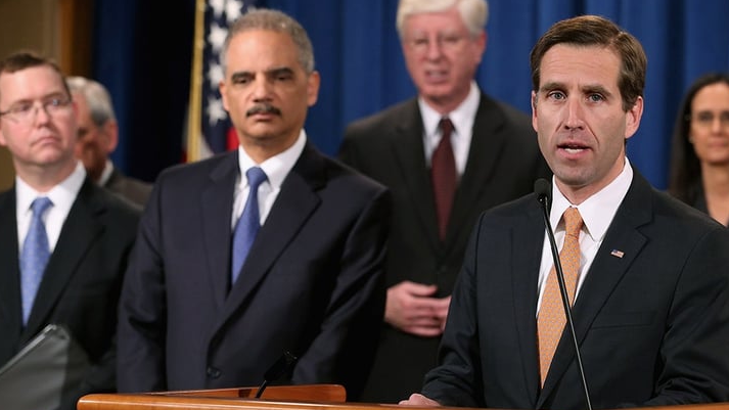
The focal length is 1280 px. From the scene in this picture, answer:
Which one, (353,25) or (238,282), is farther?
(353,25)

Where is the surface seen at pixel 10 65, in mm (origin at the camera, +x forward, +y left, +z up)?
(4171, 1142, 449)

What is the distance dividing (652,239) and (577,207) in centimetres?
17

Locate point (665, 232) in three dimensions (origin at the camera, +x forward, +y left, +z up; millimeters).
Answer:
(2487, -584, -54)

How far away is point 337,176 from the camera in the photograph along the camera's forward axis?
11.8 ft

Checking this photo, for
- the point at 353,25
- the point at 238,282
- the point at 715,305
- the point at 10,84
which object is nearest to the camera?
the point at 715,305

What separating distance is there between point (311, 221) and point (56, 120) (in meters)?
1.09

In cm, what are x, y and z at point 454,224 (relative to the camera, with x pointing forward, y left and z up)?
(408, -29, -6)

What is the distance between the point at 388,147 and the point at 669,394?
2.07 m

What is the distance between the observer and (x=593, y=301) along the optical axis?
2.45m

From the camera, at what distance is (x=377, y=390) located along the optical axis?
416cm

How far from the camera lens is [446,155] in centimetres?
421

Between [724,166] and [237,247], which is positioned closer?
[237,247]

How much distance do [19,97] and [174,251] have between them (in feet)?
3.15

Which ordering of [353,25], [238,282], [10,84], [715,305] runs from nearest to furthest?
[715,305], [238,282], [10,84], [353,25]

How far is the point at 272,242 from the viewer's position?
3407 mm

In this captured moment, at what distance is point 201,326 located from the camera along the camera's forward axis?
3.37 metres

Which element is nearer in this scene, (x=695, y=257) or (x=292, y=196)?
(x=695, y=257)

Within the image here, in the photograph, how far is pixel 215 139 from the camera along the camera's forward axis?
19.0 feet

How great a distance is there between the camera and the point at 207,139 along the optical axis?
5792mm

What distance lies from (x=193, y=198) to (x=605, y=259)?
56.7 inches

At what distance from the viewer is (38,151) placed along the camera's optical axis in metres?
4.02

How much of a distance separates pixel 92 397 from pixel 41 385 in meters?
1.72
